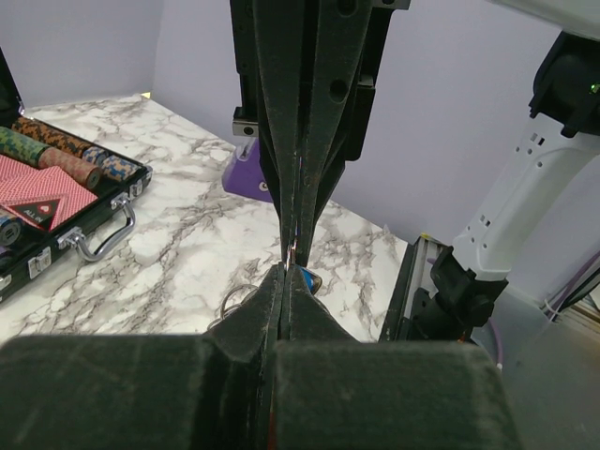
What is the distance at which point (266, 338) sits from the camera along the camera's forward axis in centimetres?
7.8

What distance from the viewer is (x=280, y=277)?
130 millimetres

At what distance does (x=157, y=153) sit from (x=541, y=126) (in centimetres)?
60.7

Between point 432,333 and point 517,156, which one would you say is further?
point 432,333

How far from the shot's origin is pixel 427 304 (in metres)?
0.55

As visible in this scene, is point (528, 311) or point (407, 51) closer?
point (407, 51)

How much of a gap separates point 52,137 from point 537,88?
62.1cm

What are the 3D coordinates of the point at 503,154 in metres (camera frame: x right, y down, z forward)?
(0.381, -0.142, 0.690)

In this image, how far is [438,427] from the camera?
29mm

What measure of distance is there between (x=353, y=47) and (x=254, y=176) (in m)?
0.52

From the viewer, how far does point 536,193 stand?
15.19 inches

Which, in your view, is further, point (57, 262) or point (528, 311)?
point (528, 311)

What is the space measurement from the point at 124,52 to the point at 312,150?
0.81m

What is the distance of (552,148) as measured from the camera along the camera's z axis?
1.174ft

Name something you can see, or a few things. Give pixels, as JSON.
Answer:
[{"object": "blue tag", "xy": [310, 279]}]

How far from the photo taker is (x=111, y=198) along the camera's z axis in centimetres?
47.6

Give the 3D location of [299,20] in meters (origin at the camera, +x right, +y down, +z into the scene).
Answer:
(-0.001, -0.084, 0.147)

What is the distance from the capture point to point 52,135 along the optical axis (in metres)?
0.53
